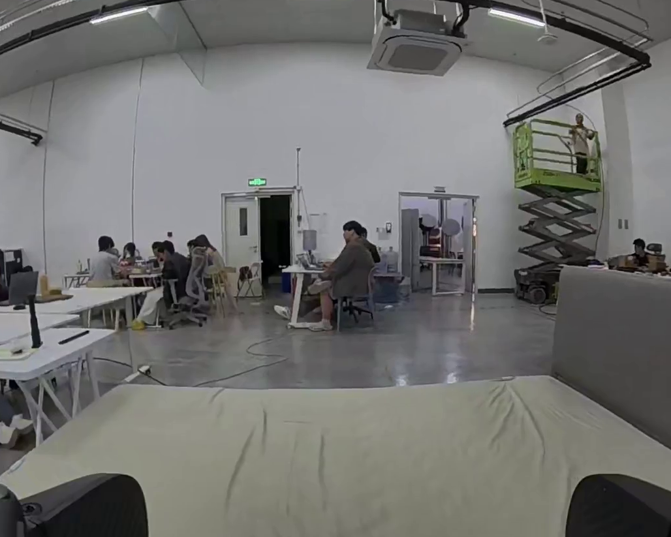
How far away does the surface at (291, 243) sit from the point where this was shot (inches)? 285.5 inches.
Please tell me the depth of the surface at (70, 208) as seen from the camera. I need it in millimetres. 6826 millimetres.
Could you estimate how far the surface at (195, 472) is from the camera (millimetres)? 847 millimetres.
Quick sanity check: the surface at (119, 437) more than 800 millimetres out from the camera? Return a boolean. True
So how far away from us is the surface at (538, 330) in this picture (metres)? 4.278 metres.
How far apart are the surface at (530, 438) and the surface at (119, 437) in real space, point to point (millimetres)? 1304 millimetres.
